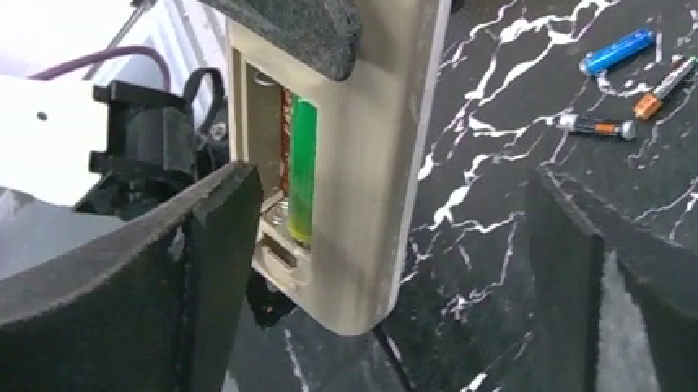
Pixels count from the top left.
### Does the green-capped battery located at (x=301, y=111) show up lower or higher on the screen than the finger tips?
Higher.

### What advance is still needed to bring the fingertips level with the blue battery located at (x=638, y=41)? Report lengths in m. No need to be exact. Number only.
0.19

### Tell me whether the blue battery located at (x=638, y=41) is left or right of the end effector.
right

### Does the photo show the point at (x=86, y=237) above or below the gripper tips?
Below.

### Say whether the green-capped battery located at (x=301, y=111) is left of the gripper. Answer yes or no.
Yes.

